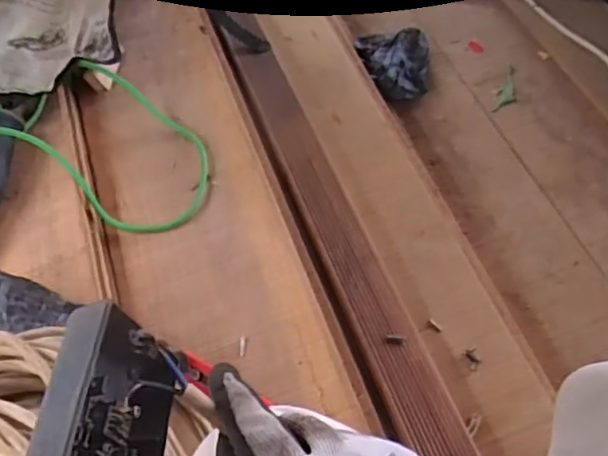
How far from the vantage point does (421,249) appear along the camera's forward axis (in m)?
0.83

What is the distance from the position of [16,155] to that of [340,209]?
15.70 inches

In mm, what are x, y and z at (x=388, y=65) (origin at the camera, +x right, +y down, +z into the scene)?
(152, -291, 1094)

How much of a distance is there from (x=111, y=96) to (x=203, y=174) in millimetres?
199

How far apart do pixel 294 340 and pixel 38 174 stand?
36.1 centimetres

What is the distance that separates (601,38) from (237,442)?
43.56 inches

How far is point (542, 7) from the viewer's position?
48.11 inches

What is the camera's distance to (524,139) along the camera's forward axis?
3.458 ft

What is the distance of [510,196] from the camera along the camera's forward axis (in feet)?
3.25

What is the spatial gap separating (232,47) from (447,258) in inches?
20.74

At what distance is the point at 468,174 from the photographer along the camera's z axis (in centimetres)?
103.1

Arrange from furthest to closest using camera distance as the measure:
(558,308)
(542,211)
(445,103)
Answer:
(445,103)
(542,211)
(558,308)

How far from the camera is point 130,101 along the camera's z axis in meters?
0.83

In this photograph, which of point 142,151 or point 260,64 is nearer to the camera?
point 142,151

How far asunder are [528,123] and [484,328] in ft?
1.59

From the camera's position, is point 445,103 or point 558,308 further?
point 445,103

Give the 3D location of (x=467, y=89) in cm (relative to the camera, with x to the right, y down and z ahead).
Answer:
(30.3, -25.6, 112.1)

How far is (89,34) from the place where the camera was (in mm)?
801

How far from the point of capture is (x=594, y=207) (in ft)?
3.14

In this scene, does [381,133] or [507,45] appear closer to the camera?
[381,133]

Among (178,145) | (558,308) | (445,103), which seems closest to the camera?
(178,145)

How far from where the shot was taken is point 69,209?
71.0cm

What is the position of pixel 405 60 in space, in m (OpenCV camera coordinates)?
(0.187, -0.310, 1.126)
